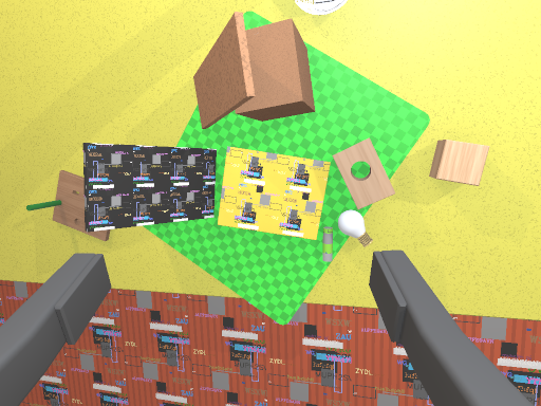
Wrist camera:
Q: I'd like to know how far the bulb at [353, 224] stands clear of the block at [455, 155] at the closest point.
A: Around 10.3 centimeters.
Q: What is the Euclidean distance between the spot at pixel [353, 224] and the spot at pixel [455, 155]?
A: Around 15.1 centimeters.
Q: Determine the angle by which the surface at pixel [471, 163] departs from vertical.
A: Around 90 degrees.
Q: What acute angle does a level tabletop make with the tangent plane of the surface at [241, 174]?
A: Around 12 degrees.
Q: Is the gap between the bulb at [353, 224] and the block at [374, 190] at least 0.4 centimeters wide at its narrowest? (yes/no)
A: Yes.
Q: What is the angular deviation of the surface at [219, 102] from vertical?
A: Around 37 degrees.
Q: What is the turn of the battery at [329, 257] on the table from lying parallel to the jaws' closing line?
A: Around 90 degrees.
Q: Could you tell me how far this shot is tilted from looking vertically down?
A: Around 17 degrees.
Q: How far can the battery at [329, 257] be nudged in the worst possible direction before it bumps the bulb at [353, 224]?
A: Around 1.2 centimeters.
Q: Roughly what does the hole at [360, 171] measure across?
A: Around 2.6 centimeters.
